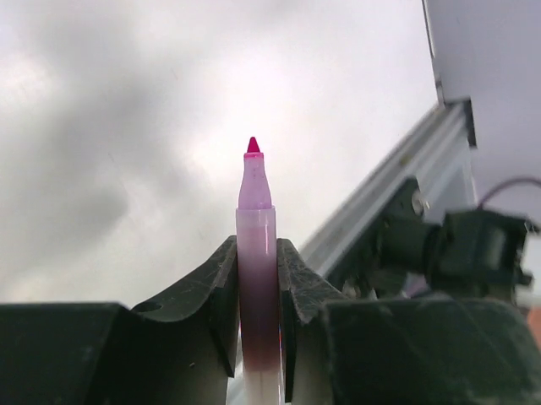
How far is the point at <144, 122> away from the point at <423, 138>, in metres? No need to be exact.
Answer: 0.39 metres
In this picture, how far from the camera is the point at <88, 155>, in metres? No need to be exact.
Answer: 0.18 metres
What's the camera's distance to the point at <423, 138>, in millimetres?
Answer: 463 millimetres
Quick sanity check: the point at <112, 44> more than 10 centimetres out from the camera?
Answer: yes
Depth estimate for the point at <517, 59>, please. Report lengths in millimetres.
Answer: 453 millimetres
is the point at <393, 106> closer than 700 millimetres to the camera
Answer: yes
